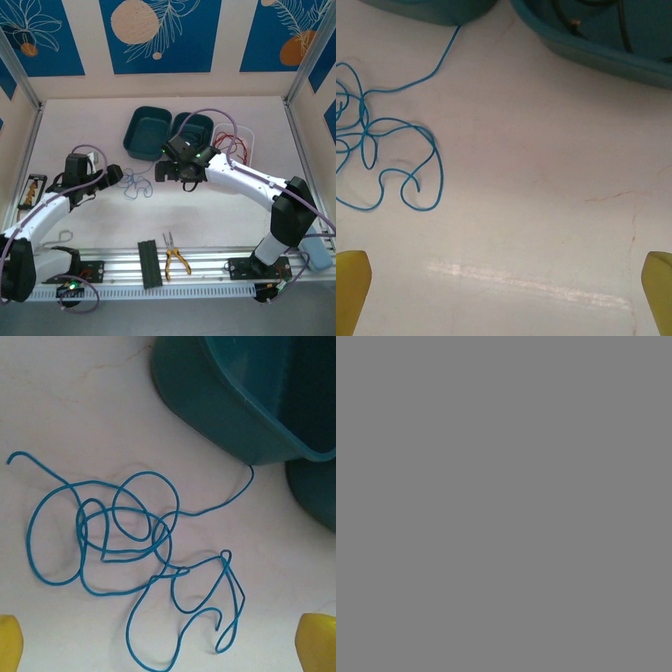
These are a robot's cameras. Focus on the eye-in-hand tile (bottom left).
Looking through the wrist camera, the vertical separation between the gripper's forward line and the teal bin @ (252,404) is 6cm up.
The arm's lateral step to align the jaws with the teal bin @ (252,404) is 5cm to the right.
